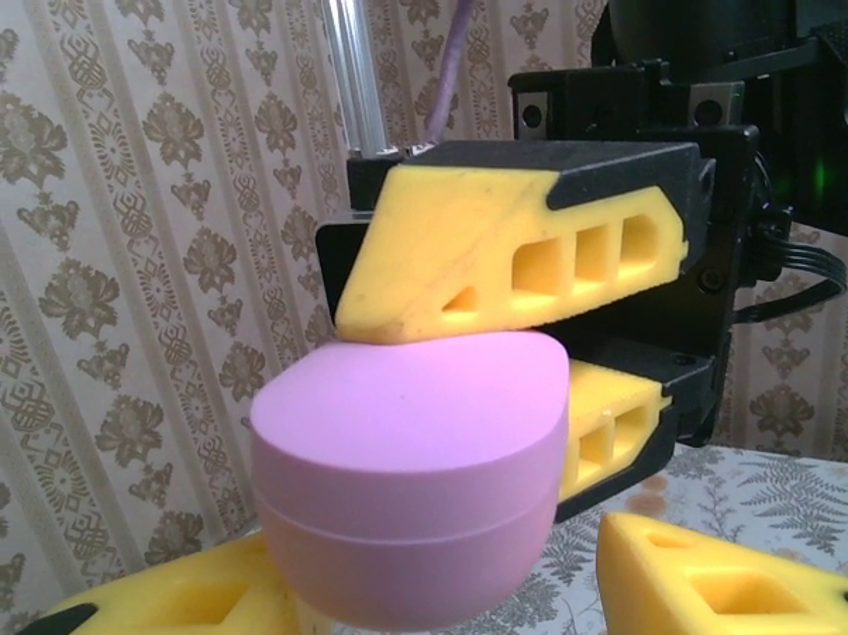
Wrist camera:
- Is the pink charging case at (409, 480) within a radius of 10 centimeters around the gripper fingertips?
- Yes.
